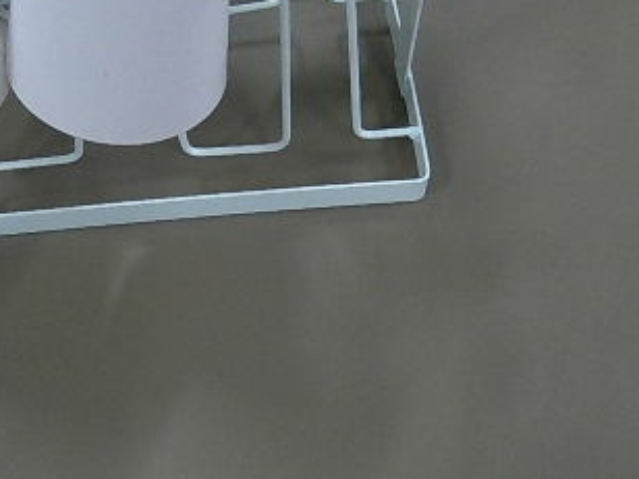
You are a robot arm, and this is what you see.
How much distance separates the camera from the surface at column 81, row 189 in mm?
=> 404 mm
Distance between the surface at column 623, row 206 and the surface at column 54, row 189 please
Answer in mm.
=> 238 mm
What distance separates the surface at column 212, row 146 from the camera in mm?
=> 419 mm
